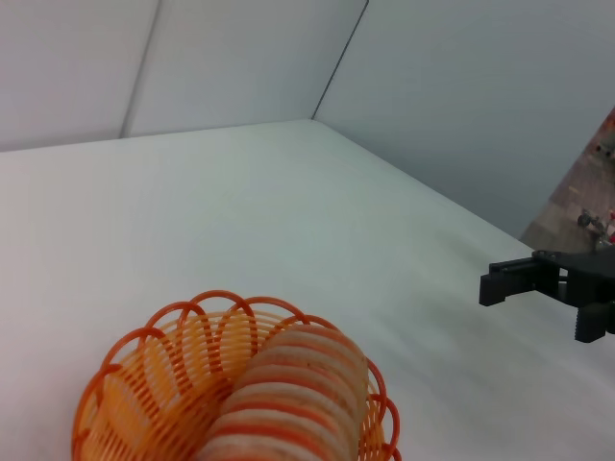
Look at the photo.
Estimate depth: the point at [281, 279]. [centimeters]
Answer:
Approximately 44.2 cm.
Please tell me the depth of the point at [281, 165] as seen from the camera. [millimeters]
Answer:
Approximately 646 mm.
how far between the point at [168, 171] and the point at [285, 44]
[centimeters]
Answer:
Approximately 26.4 cm.
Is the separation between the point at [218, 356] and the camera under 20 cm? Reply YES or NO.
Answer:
NO.
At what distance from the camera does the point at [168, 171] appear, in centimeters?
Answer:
Approximately 51.6 cm.
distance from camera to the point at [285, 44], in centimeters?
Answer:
Approximately 69.3 cm.
